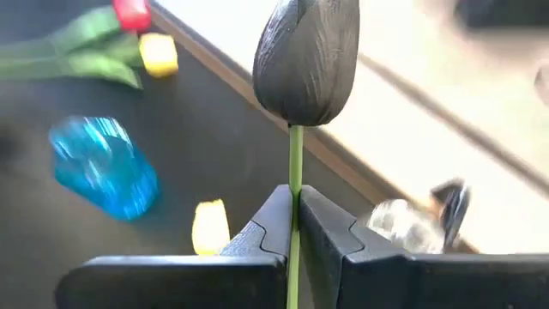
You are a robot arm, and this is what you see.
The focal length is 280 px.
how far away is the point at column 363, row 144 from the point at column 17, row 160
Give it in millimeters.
about 409 millimeters
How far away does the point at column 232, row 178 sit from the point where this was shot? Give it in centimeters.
about 32.4 centimeters
